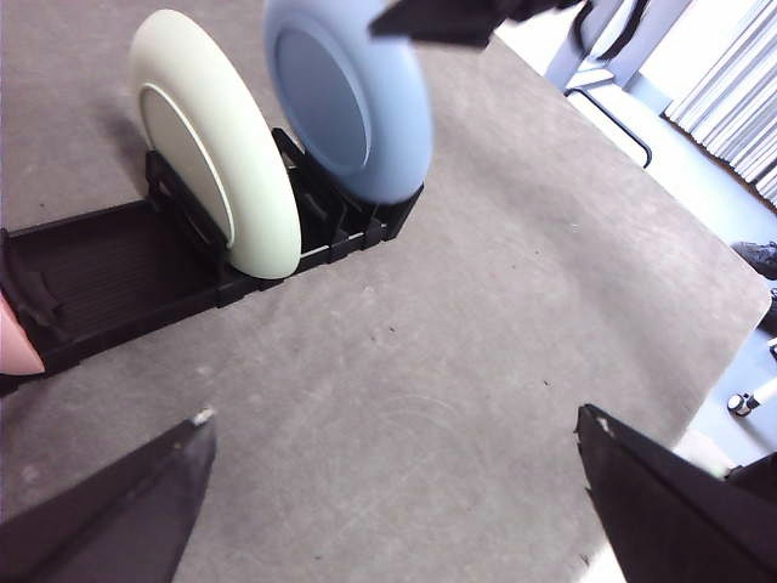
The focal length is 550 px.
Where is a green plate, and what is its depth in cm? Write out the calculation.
Position in the image: (217, 145)
Opposite edges: (139, 28), (295, 263)
Size in the image = sqrt((295 - 139)^2 + (263 - 28)^2) = 282 px
Real size: about 18.2 cm
Depth = focal length * real size / size in the image = 550 * 18.2 / 282 = 35.5 cm
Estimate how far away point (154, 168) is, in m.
0.439
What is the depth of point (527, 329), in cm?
58.3
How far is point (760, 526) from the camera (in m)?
0.075
